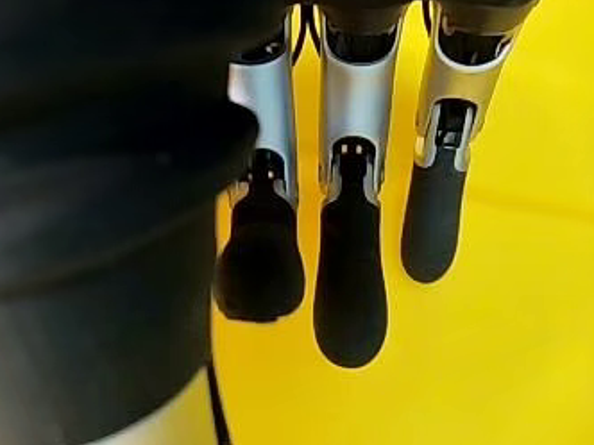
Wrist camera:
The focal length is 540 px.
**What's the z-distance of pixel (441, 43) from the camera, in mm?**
116 millimeters or so.

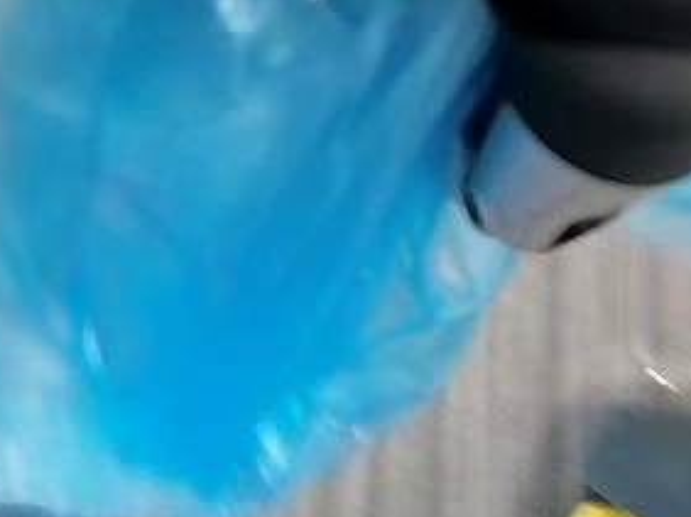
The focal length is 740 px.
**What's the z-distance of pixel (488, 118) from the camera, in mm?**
95 millimeters or so.

